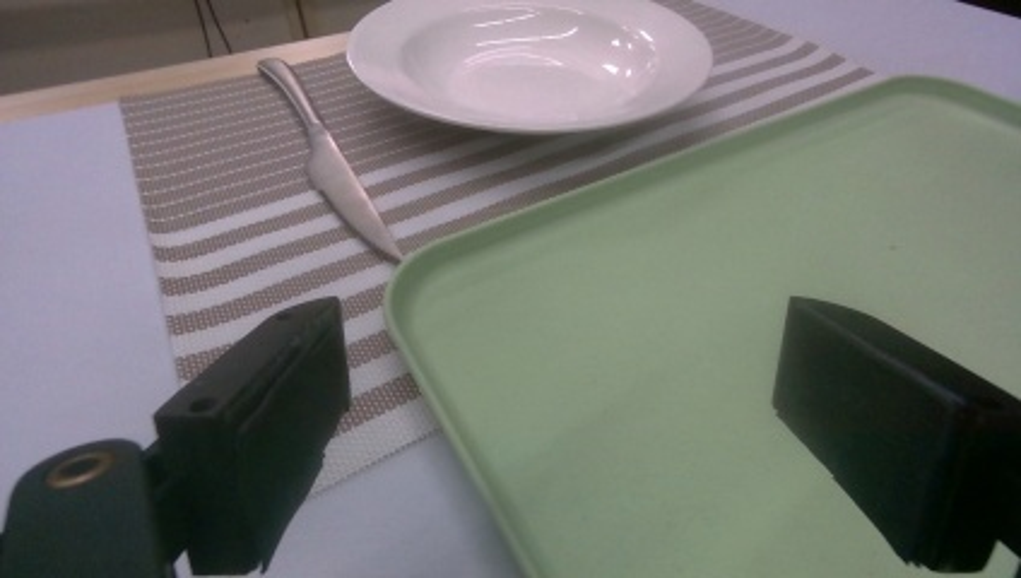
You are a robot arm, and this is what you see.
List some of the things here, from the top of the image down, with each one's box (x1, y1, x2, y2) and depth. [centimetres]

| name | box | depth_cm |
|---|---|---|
| white plate | [347, 0, 713, 132] | 34.5 |
| striped placemat | [120, 0, 872, 491] | 23.5 |
| silver knife | [258, 58, 402, 263] | 26.7 |
| green tray | [385, 79, 1021, 578] | 18.8 |

